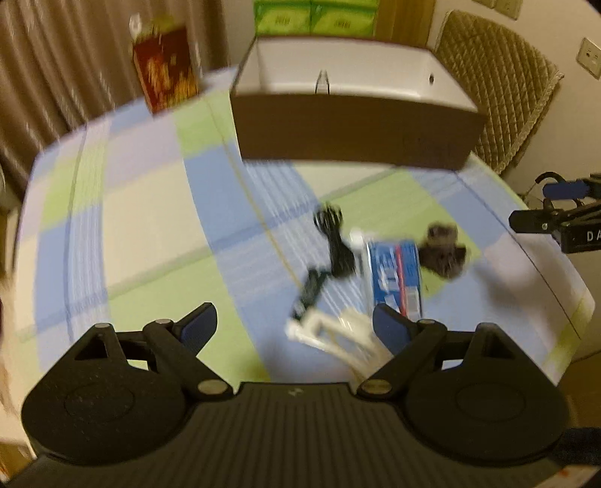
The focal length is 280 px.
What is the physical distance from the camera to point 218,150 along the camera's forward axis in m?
0.40

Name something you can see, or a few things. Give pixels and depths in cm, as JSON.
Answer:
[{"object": "brown box", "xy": [357, 127], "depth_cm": 32.3}]

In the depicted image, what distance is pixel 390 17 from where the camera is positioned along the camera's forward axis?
612 millimetres

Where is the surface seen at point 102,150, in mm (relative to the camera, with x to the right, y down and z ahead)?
(-368, -170, 418)

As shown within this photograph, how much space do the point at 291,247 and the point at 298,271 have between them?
32mm

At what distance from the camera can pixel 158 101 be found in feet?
1.44

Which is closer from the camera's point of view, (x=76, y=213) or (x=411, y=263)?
(x=411, y=263)

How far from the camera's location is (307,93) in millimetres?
282

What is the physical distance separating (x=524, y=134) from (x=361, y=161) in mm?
612

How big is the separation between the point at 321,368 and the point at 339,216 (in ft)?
0.58

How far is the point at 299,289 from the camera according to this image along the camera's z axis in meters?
0.29

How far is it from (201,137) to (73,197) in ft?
0.82

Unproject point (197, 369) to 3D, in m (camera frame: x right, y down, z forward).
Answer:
(-0.027, 0.035, 0.068)

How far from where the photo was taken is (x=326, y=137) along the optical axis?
1.114 feet

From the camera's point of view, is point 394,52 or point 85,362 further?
point 394,52

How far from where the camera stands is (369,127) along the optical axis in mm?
320

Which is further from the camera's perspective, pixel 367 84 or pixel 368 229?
pixel 367 84

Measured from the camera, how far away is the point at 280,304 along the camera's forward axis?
27.9cm
